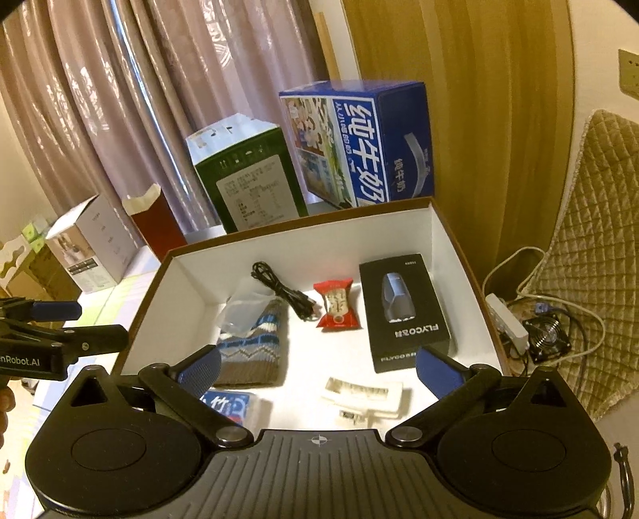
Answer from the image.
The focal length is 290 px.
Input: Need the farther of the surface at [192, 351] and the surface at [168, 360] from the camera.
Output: Farther: the surface at [192, 351]
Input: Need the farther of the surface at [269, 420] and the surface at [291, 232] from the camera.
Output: Farther: the surface at [291, 232]
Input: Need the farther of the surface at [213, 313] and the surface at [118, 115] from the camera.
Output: Farther: the surface at [118, 115]
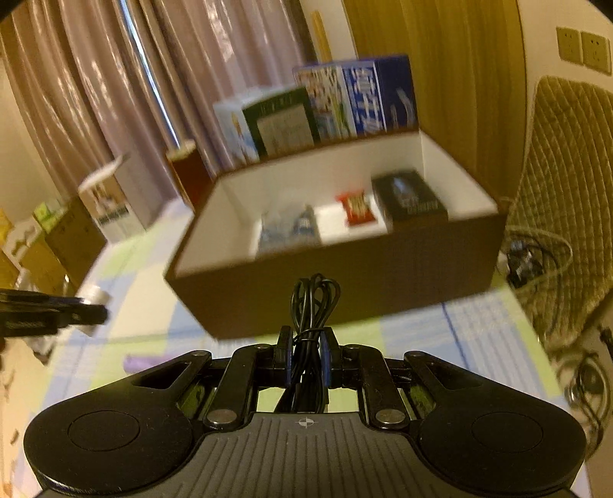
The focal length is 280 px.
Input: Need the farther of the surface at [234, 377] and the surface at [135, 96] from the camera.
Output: Farther: the surface at [135, 96]
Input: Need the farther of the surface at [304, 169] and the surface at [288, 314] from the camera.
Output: Farther: the surface at [304, 169]
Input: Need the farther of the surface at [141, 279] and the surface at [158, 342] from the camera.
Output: Farther: the surface at [141, 279]
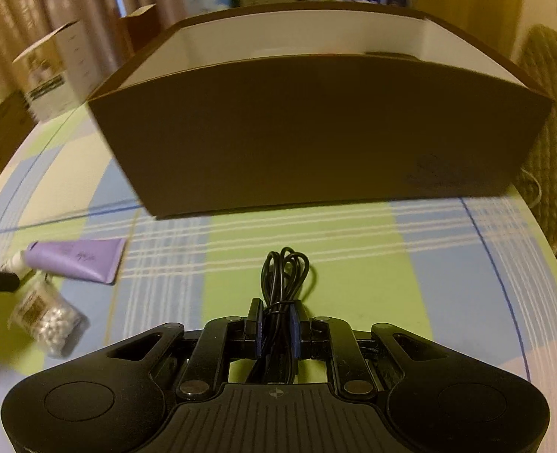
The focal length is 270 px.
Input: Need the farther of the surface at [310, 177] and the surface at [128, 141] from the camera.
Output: Farther: the surface at [310, 177]
